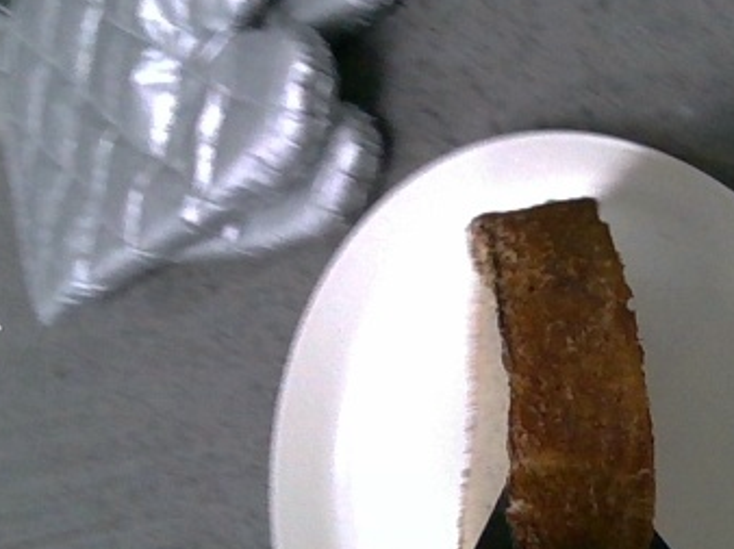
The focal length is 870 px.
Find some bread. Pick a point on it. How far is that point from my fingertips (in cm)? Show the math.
Where the fingertips would meet: at (531, 490), depth ~ 10.0 cm
Bread: at (580, 482), depth ~ 7.8 cm
Ahead = object depth - fingertip depth = 7.8 - 10.0 = -2.2 cm
Right of the fingertips ~ 0.3 cm
Down from the fingertips ~ -0.6 cm
Total distance = sqrt(ahead**2 + right**2 + down**2) = sqrt((-2.2)**2 + 0.3**2 + (-0.6)**2) = 2.3 cm
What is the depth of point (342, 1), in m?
0.250
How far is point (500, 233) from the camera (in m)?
0.090
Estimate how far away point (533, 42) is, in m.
0.223
